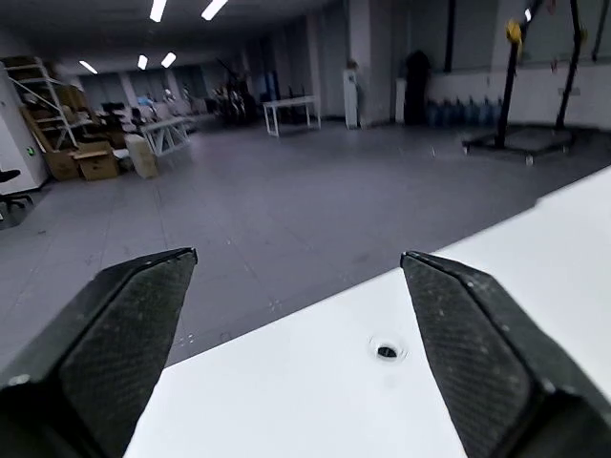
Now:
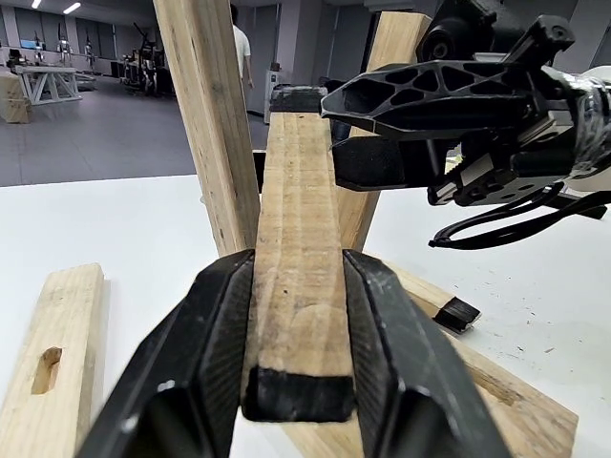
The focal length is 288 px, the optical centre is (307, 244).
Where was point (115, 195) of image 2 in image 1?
[290, 342]
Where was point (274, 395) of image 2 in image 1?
moved
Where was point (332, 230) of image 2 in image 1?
out of view
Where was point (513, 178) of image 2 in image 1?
out of view
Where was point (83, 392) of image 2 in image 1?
out of view
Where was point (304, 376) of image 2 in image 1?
moved
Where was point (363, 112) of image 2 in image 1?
out of view
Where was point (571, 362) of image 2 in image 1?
out of view
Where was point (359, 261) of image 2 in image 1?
on the gripper
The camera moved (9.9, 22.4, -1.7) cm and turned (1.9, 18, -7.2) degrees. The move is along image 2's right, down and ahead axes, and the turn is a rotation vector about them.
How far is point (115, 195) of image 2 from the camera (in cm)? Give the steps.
Same point in image 1: (290, 342)
Lens distortion: small
Corrected for the turn = (290, 342) rotated by (-1.9, -18, 7.2) degrees = (179, 352)
Disparity in y = 352 − 195 = 157 px
Pixels from centre = 352 − 244 = 108 px
Depth = (focal length × move down − pixels from centre × move ahead) / disparity = (288 × 22.4 − 108 × (-1.7)) / 157 = (6451.2 − (-183.6)) / 157 = 6634.8 / 157 = 42.3 cm
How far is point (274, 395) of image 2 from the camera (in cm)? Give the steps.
Same point in image 1: it moved, so can't triangulate
Estimated depth ≈ 6.9 cm
